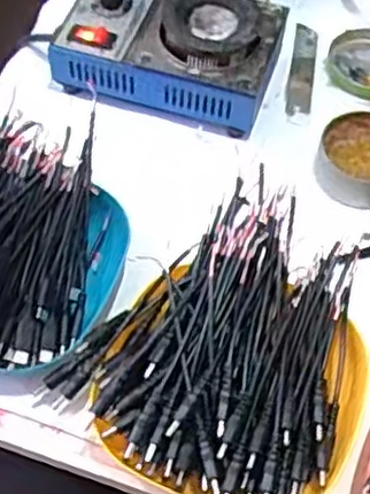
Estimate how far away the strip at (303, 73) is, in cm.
57.5
